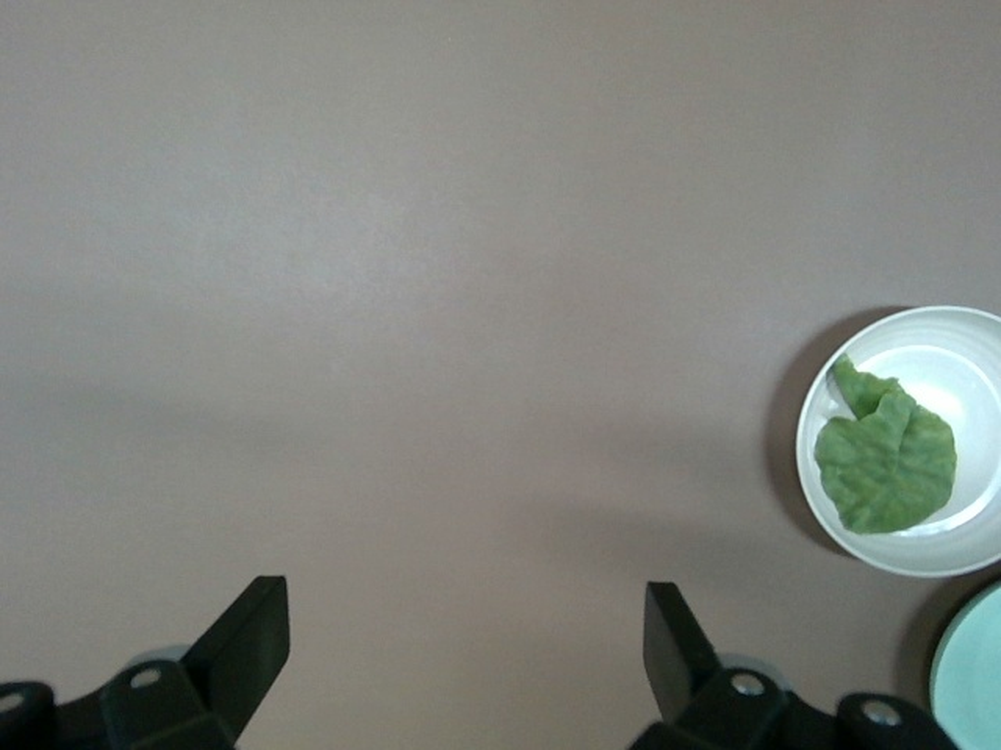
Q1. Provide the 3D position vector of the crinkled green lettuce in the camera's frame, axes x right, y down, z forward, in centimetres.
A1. (27.8, 5.8, 44.1)

